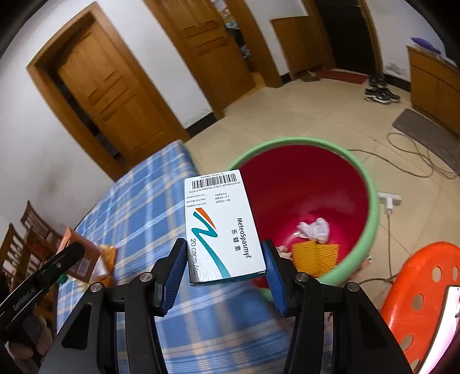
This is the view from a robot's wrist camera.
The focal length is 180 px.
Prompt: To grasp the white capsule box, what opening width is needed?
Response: around 1.9 inches

